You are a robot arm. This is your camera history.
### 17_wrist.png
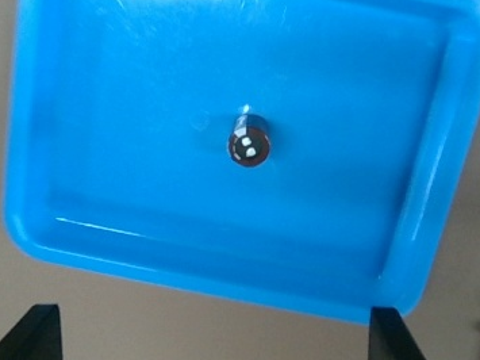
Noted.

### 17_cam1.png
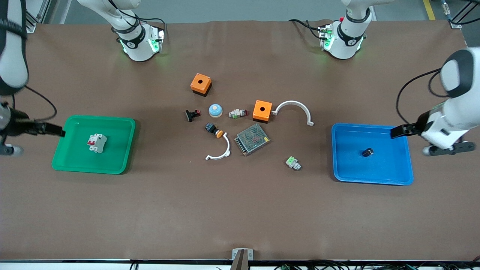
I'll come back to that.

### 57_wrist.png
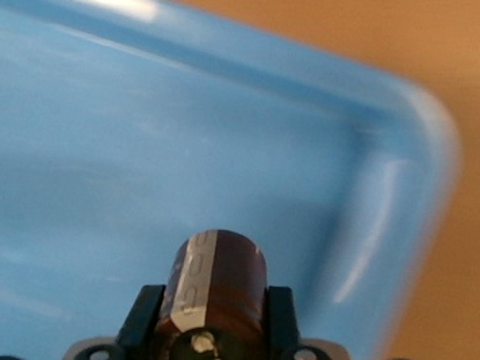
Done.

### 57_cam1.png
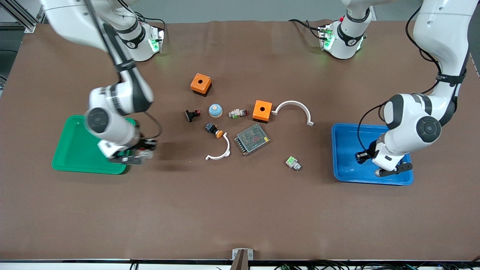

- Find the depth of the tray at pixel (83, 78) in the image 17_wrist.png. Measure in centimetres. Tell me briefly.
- 39.9 cm, roughly.
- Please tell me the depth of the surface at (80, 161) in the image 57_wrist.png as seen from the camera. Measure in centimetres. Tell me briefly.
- About 23.5 cm from the camera.
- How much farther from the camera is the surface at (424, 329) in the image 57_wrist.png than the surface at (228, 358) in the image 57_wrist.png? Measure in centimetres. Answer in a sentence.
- That's about 12.9 cm.
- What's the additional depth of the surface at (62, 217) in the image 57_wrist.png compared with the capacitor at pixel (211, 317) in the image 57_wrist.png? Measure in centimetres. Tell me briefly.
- by 11.1 cm
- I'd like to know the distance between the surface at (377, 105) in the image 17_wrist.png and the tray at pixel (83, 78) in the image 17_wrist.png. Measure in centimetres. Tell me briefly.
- Close to 22.7 cm.
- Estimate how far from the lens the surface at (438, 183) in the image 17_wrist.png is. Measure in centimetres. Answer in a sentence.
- I'd estimate 39.1 cm.
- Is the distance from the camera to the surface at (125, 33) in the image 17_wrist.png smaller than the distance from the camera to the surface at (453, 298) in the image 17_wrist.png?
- yes
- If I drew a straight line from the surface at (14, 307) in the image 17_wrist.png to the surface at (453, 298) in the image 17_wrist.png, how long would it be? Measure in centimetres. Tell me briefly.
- Around 37.8 cm.
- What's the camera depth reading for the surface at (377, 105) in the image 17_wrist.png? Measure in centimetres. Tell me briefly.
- Roughly 39.6 cm.
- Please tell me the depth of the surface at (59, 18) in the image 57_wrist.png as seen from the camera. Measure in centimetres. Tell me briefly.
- About 21.5 cm.
